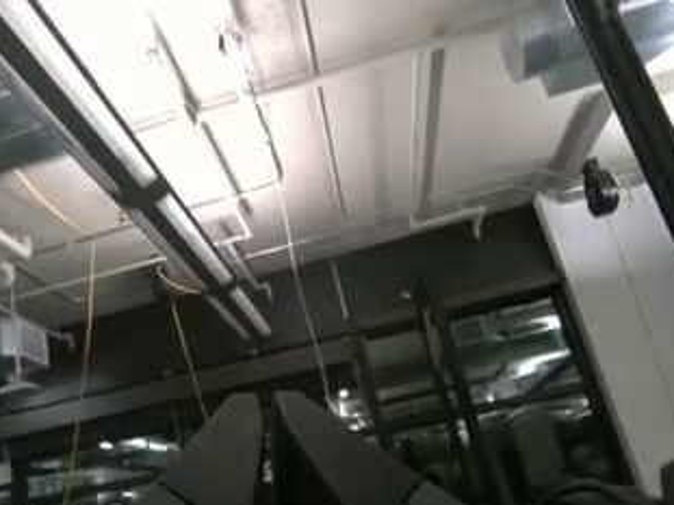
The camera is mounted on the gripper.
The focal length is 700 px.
[INFO] sensor-to-surface at (x=590, y=209) distance (meters): 4.43
[INFO] extra depth of the surface at (x=376, y=215) over the surface at (x=243, y=57) (meters): 1.50
[INFO] the surface at (x=165, y=152)-the surface at (x=193, y=7) closer to camera: surface at (x=193, y=7)
[INFO] the surface at (x=178, y=105) z distance from camera (meters): 2.96
[INFO] depth at the surface at (x=566, y=423) (meters): 4.20
[INFO] the surface at (x=178, y=105) → the surface at (x=165, y=152) length (meters): 0.37
